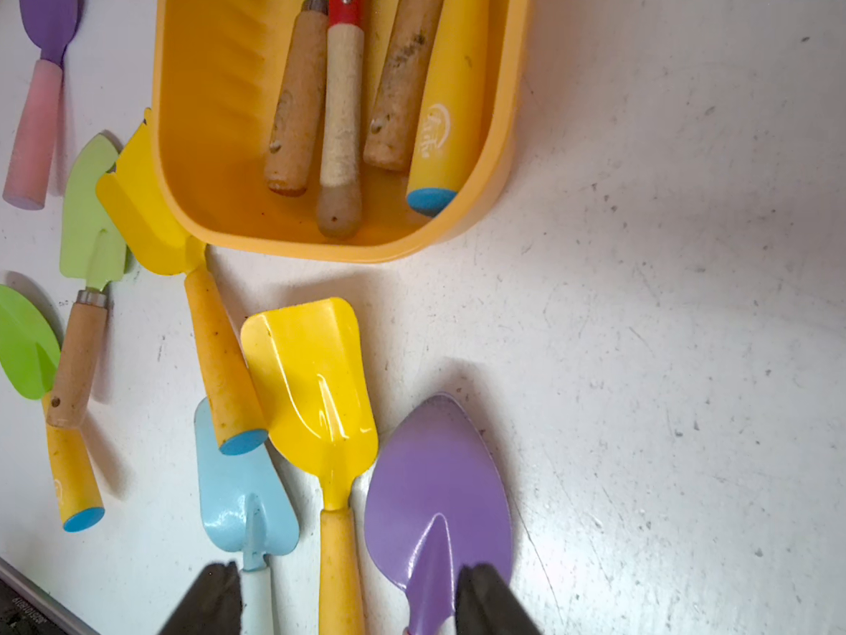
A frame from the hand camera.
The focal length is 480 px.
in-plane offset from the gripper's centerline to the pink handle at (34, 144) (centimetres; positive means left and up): (23.5, 3.8)
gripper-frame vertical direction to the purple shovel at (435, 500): down
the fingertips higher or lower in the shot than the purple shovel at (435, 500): lower
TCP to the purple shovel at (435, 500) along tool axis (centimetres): 10.3
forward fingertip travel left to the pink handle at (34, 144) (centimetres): 29.6
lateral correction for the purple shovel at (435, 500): right
